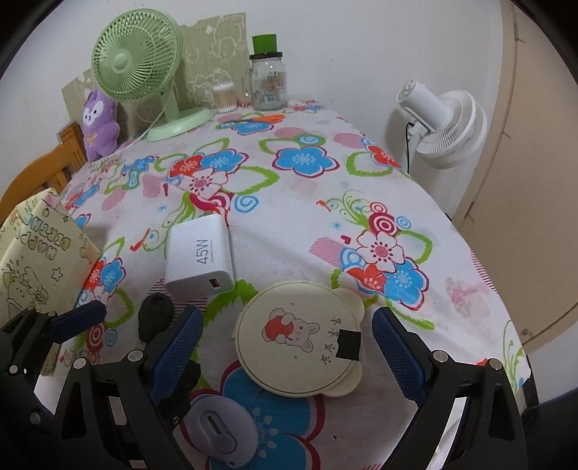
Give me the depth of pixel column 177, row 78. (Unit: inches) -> I'd say 16.2 in.
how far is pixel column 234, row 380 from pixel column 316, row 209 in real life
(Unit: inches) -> Somewhere around 6.0 in.
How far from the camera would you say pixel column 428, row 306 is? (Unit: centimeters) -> Roughly 13.0 cm from the viewpoint.
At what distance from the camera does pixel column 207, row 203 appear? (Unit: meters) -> Roughly 0.195 m.
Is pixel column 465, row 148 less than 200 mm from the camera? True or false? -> False.
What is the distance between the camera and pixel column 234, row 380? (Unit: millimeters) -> 111 mm or so.
